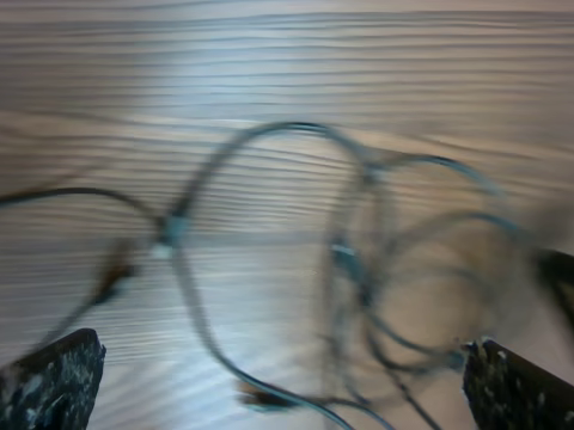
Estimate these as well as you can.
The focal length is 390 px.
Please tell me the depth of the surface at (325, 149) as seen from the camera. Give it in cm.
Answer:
Depth: 25.8 cm.
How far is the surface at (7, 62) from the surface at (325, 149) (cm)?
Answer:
That's roughly 18.0 cm.
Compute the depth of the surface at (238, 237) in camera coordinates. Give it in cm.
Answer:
Close to 25.6 cm.
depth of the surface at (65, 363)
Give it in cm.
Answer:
Depth: 8.0 cm.
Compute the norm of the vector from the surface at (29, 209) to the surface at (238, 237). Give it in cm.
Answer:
~12.0 cm
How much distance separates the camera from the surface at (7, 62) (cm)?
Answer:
I'd estimate 19.2 cm.
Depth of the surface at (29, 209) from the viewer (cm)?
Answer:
The depth is 21.3 cm.
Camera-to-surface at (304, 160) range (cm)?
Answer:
It's about 25.5 cm away.
